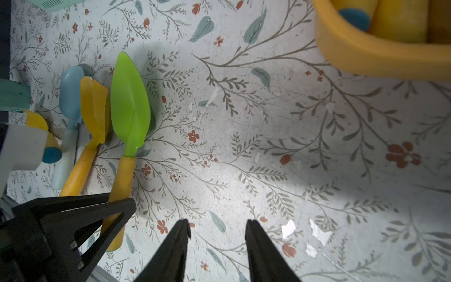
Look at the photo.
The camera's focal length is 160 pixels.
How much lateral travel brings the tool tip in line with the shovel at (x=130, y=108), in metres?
0.105 metres left.
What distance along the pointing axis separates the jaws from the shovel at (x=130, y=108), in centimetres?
11.9 centimetres.
